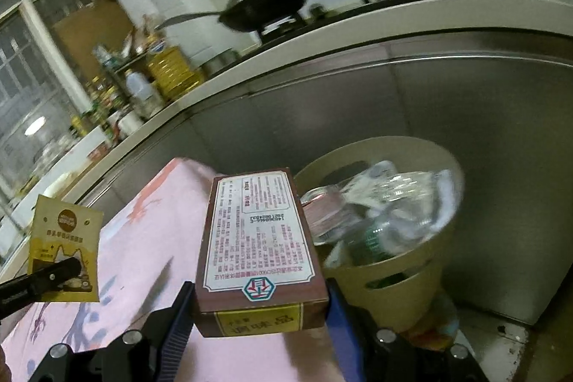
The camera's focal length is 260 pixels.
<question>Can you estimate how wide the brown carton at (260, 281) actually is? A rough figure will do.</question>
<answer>0.05 meters</answer>
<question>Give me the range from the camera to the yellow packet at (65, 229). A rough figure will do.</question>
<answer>0.21 meters</answer>
